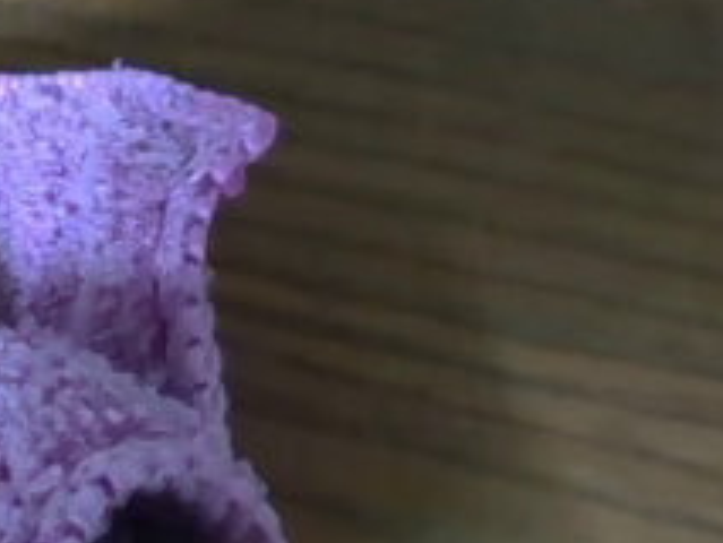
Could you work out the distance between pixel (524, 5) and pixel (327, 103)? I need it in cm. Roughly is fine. 3 cm
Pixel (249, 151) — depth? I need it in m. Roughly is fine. 0.16 m
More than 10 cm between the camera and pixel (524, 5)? Yes
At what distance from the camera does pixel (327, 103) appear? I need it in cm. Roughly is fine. 17 cm
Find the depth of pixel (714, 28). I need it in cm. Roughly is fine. 17 cm
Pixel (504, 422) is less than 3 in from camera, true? No
